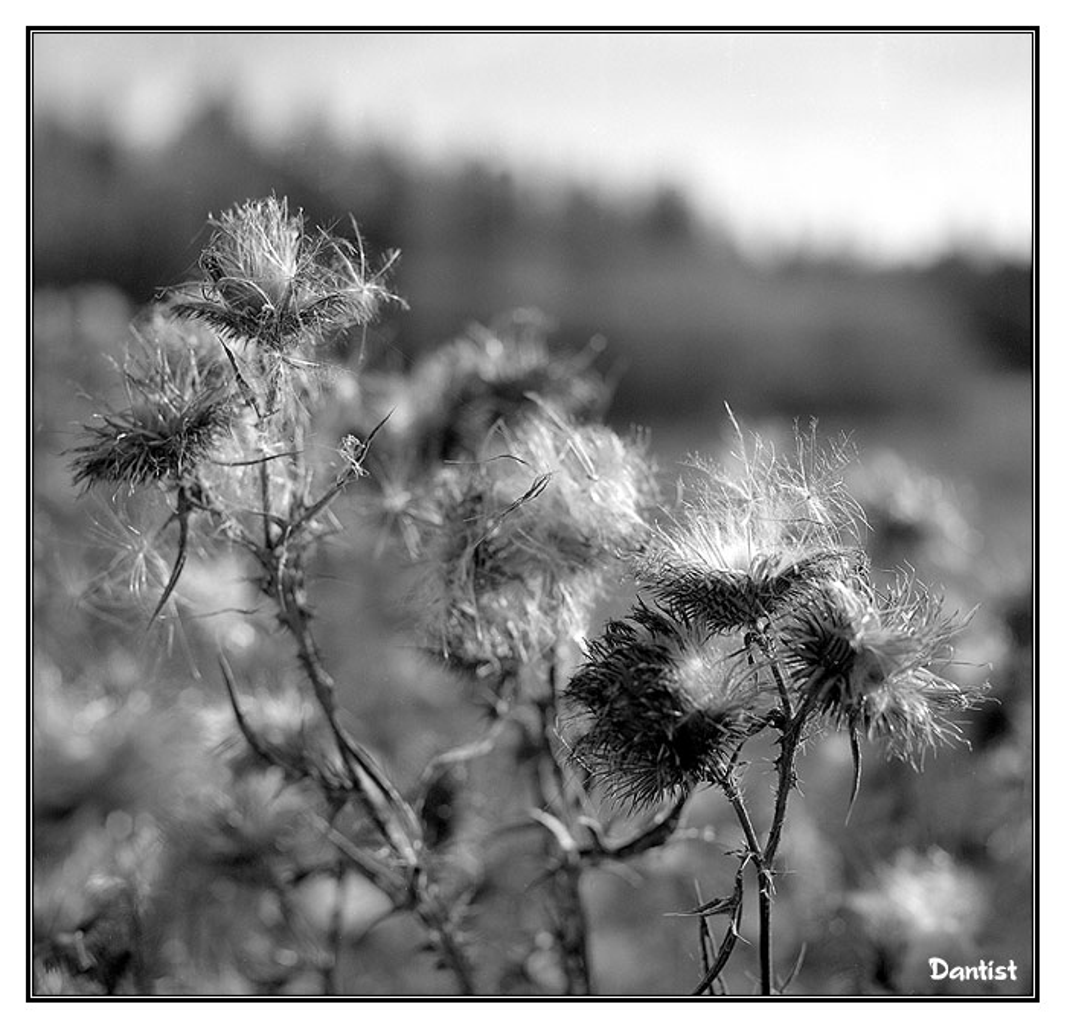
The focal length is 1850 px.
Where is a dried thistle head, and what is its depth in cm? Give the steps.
Pixel: (528, 540)
Edge pixels: (442, 652), (613, 433)
Size in pixels = √((613 − 442)² + (652 − 433)²) = 278 px
Physical size ≈ 6.0 cm
Depth = focal length × physical size / size in pixels = 1850 × 6.0 / 278 = 39.9 cm
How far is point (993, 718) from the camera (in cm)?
53.3
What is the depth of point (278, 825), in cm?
46.5
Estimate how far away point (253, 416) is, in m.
0.384
